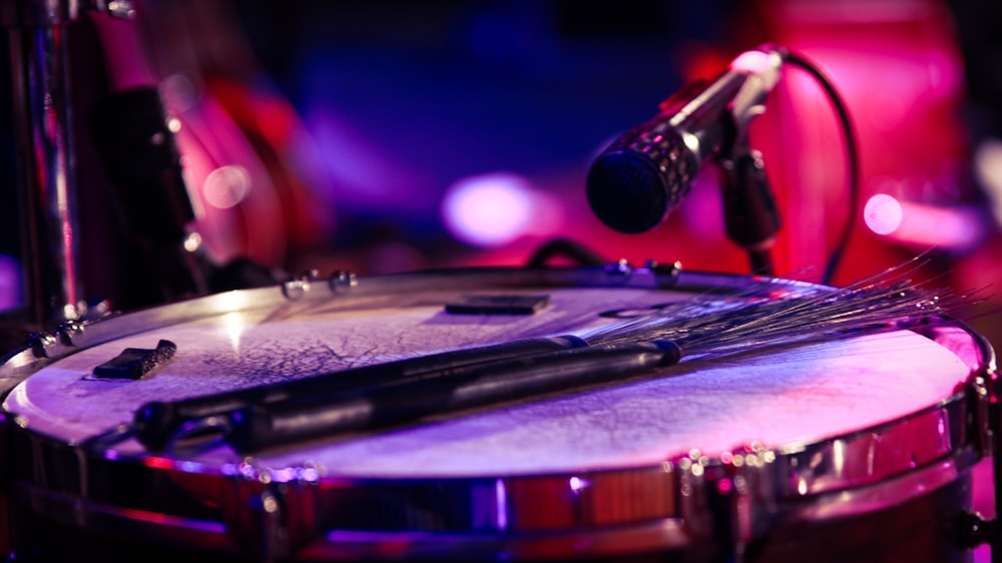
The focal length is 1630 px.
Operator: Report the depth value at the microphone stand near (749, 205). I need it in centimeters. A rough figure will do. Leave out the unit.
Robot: 99
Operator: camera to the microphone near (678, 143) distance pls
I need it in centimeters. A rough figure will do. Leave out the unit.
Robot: 88
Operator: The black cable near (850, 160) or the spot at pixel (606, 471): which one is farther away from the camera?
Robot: black cable near (850, 160)
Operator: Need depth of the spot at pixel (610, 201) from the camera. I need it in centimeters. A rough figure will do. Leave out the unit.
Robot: 87
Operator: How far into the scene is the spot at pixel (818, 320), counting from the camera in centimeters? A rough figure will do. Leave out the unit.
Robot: 83
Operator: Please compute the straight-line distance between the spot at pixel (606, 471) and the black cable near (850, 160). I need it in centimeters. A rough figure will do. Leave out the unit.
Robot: 46
